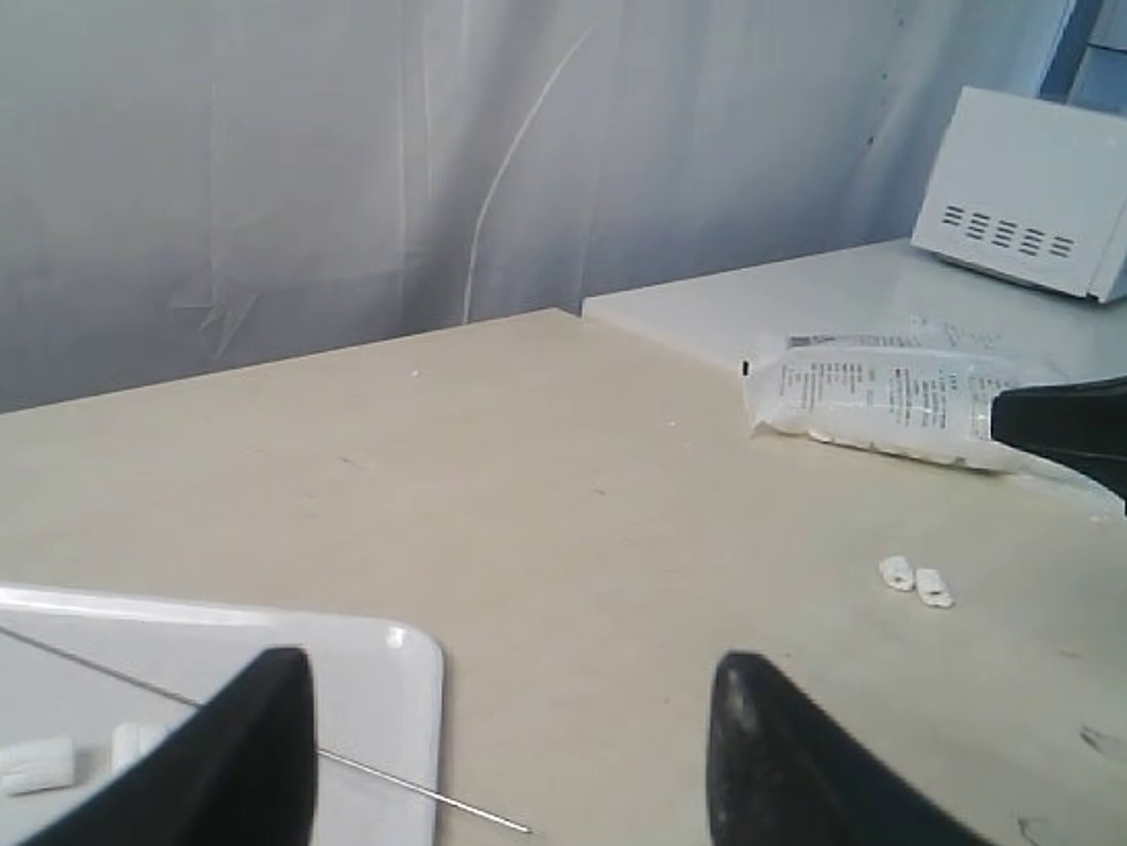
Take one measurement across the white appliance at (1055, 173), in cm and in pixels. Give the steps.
True size ~ 25.0 cm
Edges: (1033, 288), (1069, 105)
Size in pixels = sqrt((1069 - 1033)**2 + (288 - 105)**2) = 187 px
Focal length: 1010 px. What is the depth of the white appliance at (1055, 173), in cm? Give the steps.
Depth = focal length * true size / size in pixels = 1010 * 25.0 / 187 = 135.0 cm
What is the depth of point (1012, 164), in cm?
146.2
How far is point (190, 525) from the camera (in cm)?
60.9
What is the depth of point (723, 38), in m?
1.33
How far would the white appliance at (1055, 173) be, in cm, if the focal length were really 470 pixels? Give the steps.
Depth = focal length * true size / size in pixels = 470 * 25.0 / 187 = 62.8 cm
